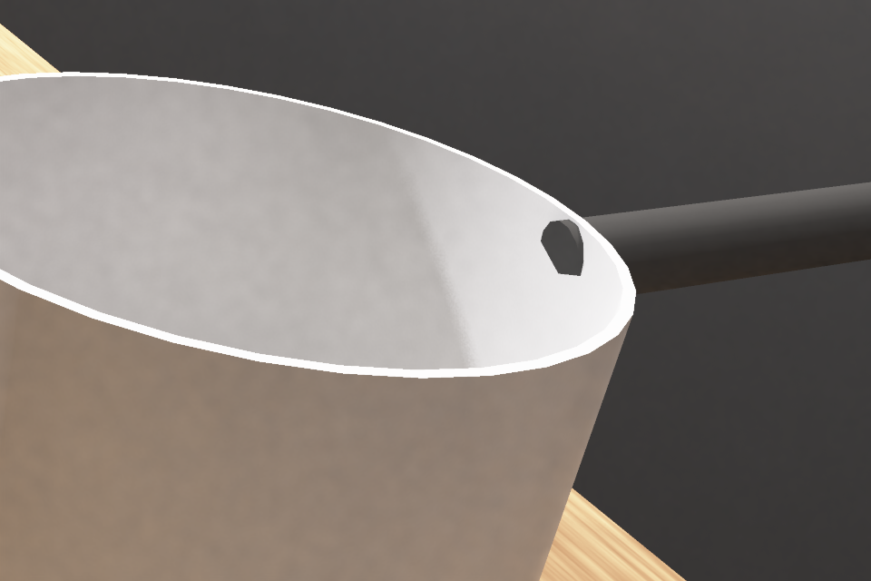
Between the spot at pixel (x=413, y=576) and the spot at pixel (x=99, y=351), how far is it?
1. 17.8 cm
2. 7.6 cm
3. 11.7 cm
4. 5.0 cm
2.
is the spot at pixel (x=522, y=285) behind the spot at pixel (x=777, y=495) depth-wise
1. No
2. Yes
1.
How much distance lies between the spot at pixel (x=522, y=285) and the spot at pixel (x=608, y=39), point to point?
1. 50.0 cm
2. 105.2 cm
1.
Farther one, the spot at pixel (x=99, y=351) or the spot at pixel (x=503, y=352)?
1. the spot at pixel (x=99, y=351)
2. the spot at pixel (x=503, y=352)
2.
